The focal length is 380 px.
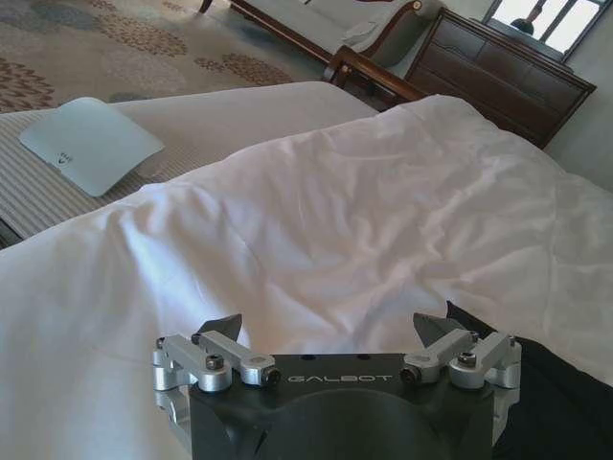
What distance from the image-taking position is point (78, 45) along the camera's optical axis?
6.404 feet

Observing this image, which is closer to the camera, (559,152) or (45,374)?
(45,374)

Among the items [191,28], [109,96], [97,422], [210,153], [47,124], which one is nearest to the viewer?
[97,422]

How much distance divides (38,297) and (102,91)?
5.892 feet

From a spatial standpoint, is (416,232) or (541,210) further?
(541,210)

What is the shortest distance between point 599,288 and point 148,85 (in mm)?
2027

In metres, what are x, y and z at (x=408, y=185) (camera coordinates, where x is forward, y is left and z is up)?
(0.673, -0.179, 0.088)

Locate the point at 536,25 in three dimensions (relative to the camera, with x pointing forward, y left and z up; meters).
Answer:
(2.752, -1.679, 1.536)

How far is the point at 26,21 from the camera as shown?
1.925 metres

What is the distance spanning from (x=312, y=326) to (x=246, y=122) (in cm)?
78.2

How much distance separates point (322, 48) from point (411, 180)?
2.577 m

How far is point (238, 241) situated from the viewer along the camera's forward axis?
37.5 centimetres

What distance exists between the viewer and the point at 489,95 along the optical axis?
105.14 inches

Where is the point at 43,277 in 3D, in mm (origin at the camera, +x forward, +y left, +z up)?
(263, 186, -30)

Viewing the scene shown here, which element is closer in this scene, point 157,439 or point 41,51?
point 157,439

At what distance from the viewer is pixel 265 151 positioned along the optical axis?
498 mm

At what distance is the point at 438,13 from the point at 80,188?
285.0 centimetres

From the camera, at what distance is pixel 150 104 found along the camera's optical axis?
0.891 m

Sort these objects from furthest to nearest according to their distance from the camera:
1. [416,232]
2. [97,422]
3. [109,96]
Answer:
[109,96] → [416,232] → [97,422]

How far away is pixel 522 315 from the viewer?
0.507 metres

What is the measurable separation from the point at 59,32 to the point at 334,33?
1850 millimetres

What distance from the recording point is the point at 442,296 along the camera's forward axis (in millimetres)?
456

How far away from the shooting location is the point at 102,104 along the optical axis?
0.679m
